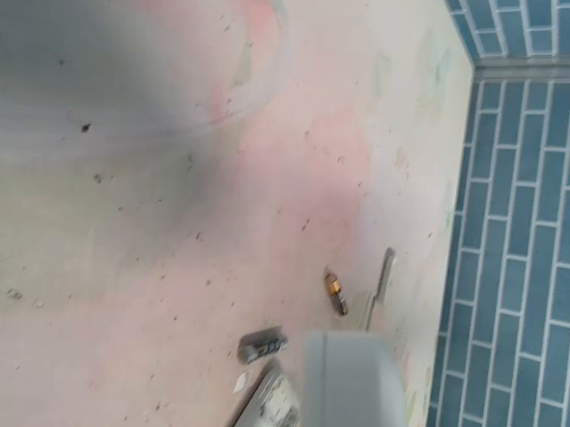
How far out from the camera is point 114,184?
20.0cm

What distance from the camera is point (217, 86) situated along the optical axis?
0.241 m

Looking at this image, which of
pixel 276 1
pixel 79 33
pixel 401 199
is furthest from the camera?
pixel 401 199

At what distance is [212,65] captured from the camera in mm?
236

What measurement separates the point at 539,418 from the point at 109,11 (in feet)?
2.664

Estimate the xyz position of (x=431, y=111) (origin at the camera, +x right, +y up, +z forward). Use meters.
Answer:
(0.199, 0.127, 0.550)

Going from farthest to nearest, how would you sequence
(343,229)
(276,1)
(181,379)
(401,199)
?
(401,199) → (343,229) → (276,1) → (181,379)

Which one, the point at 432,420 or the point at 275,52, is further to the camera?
the point at 432,420

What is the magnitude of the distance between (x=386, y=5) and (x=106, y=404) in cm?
37.1

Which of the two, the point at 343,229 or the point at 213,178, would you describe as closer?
the point at 213,178

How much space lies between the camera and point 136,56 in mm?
201

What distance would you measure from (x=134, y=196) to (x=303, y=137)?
13.9 cm

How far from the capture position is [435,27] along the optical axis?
1.722 ft

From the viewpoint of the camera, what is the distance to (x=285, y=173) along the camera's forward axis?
11.78 inches

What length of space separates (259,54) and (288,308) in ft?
0.545

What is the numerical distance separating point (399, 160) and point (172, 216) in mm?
310

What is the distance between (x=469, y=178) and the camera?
0.782m

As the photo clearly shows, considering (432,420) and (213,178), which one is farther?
(432,420)

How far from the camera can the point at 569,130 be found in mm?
681

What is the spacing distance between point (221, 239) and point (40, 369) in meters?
0.101

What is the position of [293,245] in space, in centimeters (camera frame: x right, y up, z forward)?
(0.9, -2.2, 31.6)

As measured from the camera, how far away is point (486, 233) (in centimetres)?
75.5

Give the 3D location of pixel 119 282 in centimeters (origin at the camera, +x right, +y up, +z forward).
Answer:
(-7.1, -2.8, 20.8)
